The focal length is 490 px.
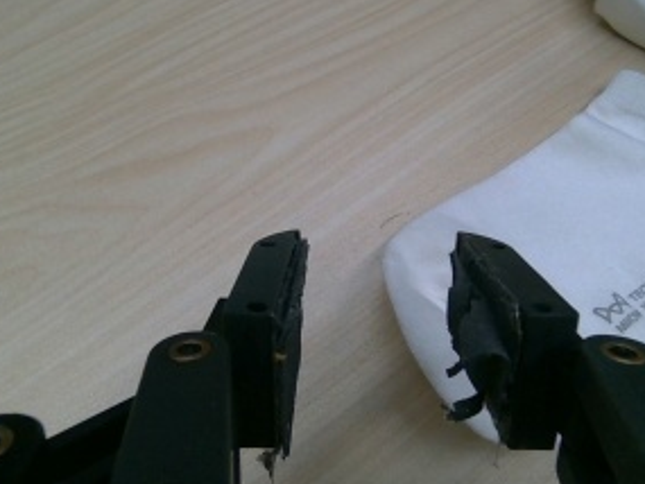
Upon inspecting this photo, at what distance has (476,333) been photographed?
8.6cm

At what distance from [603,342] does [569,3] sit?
0.719 ft

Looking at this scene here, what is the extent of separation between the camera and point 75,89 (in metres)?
0.203

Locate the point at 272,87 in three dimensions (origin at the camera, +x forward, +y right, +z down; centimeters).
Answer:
(20.3, -2.0, -6.4)

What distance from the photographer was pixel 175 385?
65 millimetres

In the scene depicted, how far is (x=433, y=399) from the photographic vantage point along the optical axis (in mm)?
136

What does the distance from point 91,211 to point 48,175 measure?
25 mm

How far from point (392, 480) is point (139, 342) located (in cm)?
8.2

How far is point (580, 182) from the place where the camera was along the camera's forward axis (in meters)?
0.173

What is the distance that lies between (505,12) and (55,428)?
0.242 meters

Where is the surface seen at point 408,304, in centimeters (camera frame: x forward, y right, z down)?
(14.4, 2.5, 1.8)

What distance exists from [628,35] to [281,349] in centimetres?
22.4

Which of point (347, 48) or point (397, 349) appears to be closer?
point (397, 349)

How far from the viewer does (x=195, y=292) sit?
155 millimetres

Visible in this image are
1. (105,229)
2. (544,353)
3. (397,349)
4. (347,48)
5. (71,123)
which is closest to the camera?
(544,353)

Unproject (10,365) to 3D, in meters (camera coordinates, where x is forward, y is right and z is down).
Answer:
(0.144, -0.091, 0.036)

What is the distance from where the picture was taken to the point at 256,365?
0.250ft

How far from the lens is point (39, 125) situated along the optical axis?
0.634 feet

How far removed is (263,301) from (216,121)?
0.432 ft

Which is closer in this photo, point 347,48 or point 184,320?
point 184,320

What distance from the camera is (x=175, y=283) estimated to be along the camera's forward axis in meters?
0.157

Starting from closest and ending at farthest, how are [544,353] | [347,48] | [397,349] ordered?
[544,353], [397,349], [347,48]

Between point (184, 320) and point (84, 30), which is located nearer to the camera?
point (184, 320)
